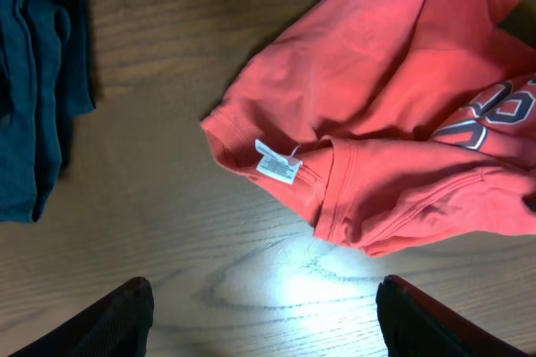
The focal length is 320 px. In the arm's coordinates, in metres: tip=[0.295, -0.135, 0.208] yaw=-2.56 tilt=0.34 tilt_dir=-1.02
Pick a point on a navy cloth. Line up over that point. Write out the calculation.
Navy cloth: at (33, 34)
Where the gripper would land: (262, 190)
Offset right in the image ≈ -0.173 m
Offset up in the image ≈ 0.123 m
Image right, in the arm's axes = (cos(yaw), sin(yaw)) = (cos(-2.56), sin(-2.56)) = (-0.836, -0.549)
Image up, in the arm's axes = (-sin(yaw), cos(yaw)) = (0.549, -0.836)
Move = offset right × image right + offset up × image up = -0.173 × (-0.836, -0.549) + 0.123 × (0.549, -0.836) = (0.212, -0.008) m
Goal = tip + move = (0.295, -0.135) + (0.212, -0.008) = (0.507, -0.143) m
Length of the move = √(0.212² + (-0.008)²) = 0.212 m
Lined up before moving (within 0.02 m)? 0.212 ≥ 0.02, so no
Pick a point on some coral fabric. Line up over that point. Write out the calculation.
Coral fabric: at (426, 109)
Where the gripper would land: (262, 190)
Offset right in the image ≈ 0.146 m
Offset up in the image ≈ 0.074 m
Image right, in the arm's axes = (cos(yaw), sin(yaw)) = (cos(-2.56), sin(-2.56)) = (-0.836, -0.549)
Image up, in the arm's axes = (-sin(yaw), cos(yaw)) = (0.549, -0.836)
Move = offset right × image right + offset up × image up = 0.146 × (-0.836, -0.549) + 0.074 × (0.549, -0.836) = (-0.081, -0.142) m
Goal = tip + move = (0.295, -0.135) + (-0.081, -0.142) = (0.214, -0.277) m
Length of the move = √((-0.081)² + (-0.142)²) = 0.163 m
Lined up before moving (within 0.02 m)? 0.163 ≥ 0.02, so no
